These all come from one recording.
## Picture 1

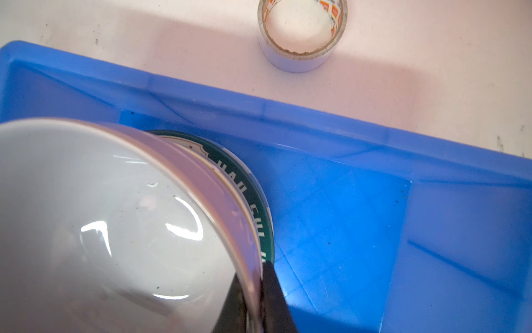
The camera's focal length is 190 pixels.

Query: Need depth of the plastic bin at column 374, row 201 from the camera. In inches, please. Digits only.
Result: 7.9
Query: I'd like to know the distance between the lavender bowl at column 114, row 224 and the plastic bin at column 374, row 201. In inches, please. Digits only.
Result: 9.1
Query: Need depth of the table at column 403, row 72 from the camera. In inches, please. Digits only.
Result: 8.1
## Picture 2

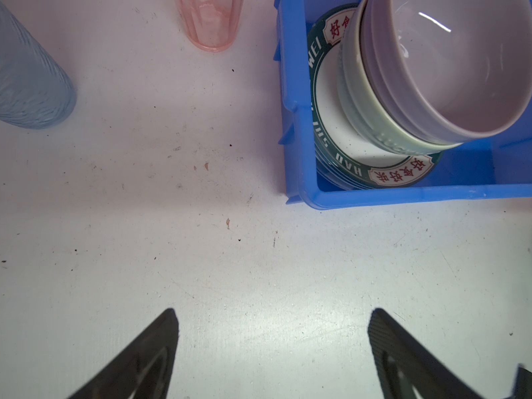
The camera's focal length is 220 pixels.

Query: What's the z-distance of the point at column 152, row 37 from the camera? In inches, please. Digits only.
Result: 9.9
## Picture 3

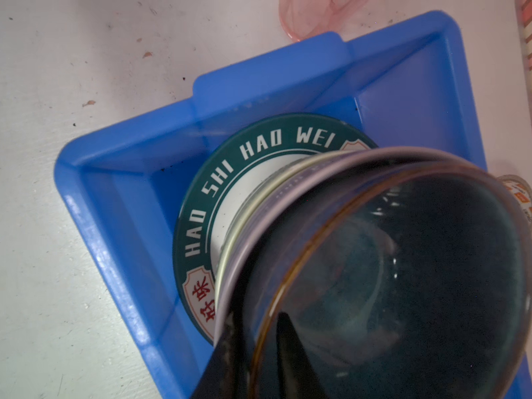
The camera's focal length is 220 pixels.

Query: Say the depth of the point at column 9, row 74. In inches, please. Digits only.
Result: 6.9
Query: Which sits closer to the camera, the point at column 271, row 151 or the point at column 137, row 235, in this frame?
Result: point at column 137, row 235
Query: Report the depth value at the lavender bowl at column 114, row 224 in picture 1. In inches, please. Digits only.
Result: 4.5
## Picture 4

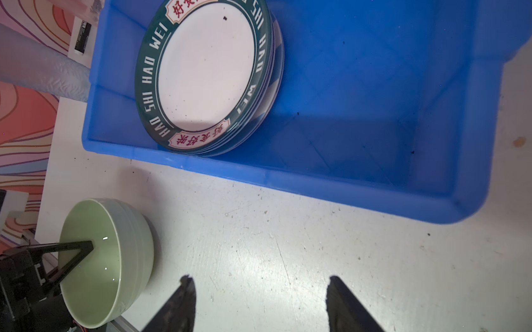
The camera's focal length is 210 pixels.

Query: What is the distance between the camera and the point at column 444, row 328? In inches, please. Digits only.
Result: 6.7
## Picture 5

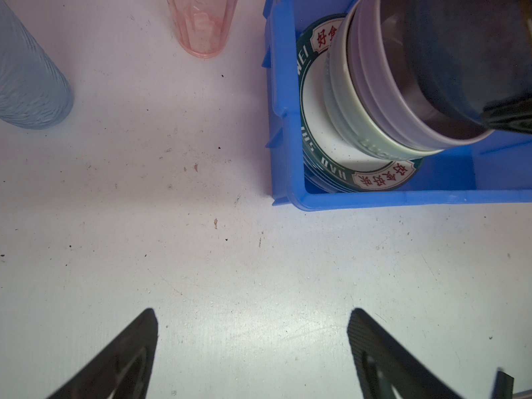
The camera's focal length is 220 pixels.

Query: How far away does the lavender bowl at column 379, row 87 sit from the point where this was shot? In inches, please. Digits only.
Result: 6.8
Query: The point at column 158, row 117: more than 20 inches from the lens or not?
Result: No.
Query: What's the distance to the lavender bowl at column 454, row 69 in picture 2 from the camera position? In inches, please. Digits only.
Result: 8.4
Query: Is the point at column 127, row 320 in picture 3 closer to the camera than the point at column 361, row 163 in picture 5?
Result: Yes.
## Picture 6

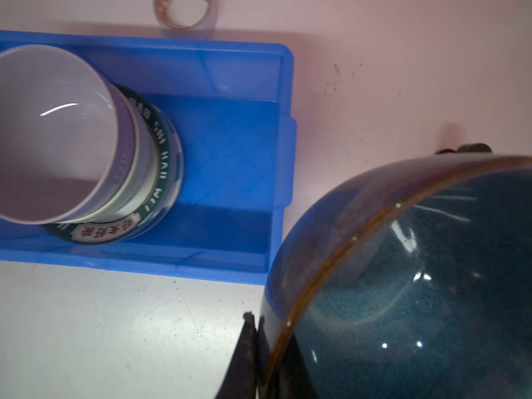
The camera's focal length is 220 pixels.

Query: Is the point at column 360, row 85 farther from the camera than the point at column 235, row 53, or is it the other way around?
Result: point at column 360, row 85
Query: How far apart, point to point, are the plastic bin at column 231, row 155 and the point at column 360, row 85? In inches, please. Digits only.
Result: 8.7
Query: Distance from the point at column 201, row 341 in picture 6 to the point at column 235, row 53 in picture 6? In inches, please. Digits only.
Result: 13.9
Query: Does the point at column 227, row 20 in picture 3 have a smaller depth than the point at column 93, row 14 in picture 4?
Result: Yes.
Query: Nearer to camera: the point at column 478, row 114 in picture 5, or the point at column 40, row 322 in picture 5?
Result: point at column 478, row 114 in picture 5
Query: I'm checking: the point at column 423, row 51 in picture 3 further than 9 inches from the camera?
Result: No.
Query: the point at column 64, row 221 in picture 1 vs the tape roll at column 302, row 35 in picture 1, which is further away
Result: tape roll at column 302, row 35 in picture 1
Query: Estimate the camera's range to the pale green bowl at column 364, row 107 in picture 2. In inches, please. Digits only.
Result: 7.4
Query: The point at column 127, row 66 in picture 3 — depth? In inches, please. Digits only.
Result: 7.5
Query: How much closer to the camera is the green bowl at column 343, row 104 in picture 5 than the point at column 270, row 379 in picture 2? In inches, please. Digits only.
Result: 1.7
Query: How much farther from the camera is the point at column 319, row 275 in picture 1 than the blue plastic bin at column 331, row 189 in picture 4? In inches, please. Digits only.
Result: 3.1
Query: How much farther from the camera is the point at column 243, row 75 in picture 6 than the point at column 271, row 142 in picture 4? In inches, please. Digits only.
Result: 1.5
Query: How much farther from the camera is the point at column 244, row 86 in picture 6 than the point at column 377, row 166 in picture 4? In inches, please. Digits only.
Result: 4.3
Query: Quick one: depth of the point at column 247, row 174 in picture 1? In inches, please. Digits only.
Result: 6.4
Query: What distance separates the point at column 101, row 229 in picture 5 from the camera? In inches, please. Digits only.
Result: 8.7
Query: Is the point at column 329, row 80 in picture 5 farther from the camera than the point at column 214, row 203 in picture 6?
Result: No.
